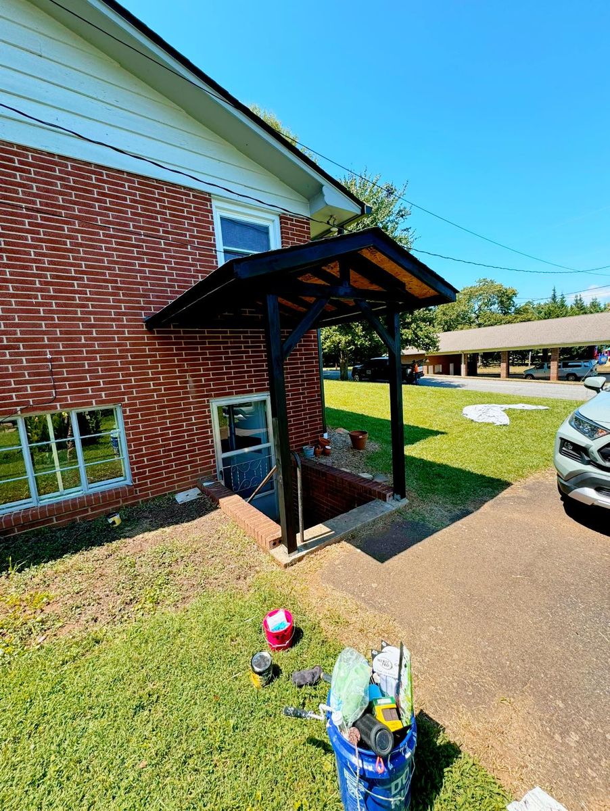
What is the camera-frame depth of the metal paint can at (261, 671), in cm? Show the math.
Edges: (262, 651), (262, 687)
Physical span across the line of sight: about 23.8 cm
Apparent span = 687 - 651 = 36 px
Focal length: about 320 px
Distance from the camera = focal length * physical span / apparent span = 320 * 23.8 / 36 = 211.6 cm
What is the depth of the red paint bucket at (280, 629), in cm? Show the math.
Edges: (278, 608), (278, 650)
Physical span across the line of sight: about 30.9 cm
Apparent span = 650 - 608 = 42 px
Distance from the camera = focal length * physical span / apparent span = 320 * 30.9 / 42 = 235.4 cm
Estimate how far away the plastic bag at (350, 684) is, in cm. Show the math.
Edges: (351, 647), (342, 732)
Physical span across the line of sight: about 39.7 cm
Apparent span = sqrt((351 - 342)^2 + (732 - 647)^2) = 85 px
Distance from the camera = focal length * physical span / apparent span = 320 * 39.7 / 85 = 149.5 cm
